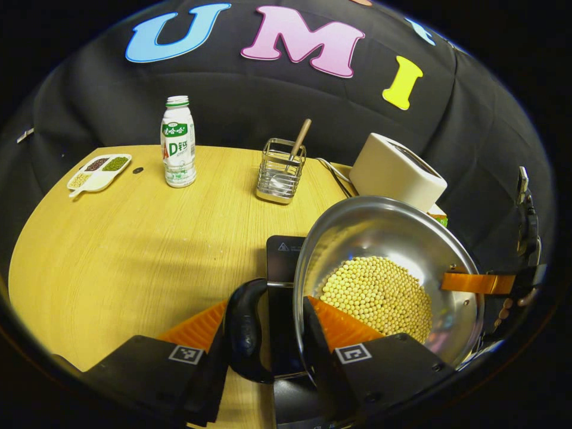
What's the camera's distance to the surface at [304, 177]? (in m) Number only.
0.461
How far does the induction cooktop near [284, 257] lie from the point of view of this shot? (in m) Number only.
0.217
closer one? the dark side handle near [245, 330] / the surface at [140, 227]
dark side handle near [245, 330]
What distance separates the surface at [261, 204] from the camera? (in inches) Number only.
14.2
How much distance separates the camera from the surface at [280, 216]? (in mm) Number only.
345
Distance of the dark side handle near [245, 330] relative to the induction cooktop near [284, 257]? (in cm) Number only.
13.0
